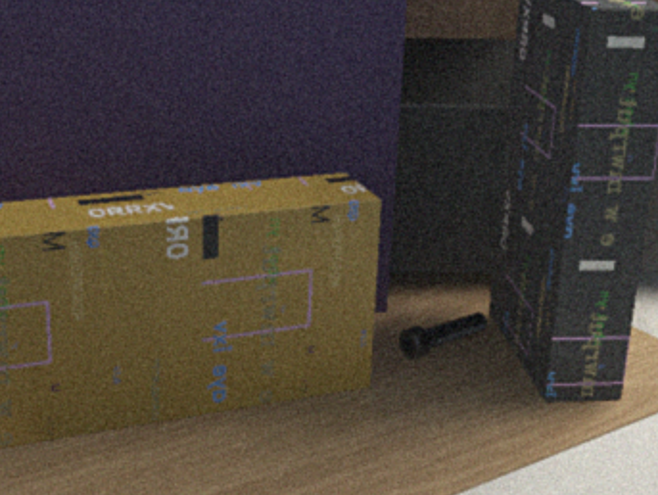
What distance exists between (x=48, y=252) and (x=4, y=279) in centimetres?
1.9

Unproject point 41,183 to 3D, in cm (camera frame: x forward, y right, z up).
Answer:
(52.0, -14.1, 3.2)

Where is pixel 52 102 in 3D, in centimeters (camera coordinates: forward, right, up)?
(50.6, -13.2, 6.9)

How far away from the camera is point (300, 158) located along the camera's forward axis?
0.531 m

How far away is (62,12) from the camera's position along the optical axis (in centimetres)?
49.1

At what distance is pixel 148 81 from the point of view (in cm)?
50.8

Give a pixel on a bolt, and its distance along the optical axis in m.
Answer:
(438, 336), 0.523 m

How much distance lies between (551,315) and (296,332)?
11.3 cm

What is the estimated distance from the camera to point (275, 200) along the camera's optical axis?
45.1cm

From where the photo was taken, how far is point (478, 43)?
76.9 centimetres

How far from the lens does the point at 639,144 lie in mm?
446

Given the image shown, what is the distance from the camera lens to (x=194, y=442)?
44.5 centimetres

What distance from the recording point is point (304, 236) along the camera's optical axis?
0.451 meters
